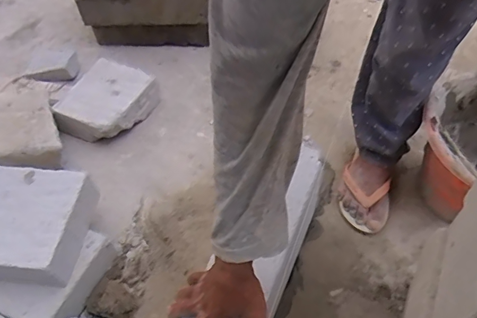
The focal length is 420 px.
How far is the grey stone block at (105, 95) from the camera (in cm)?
102.0
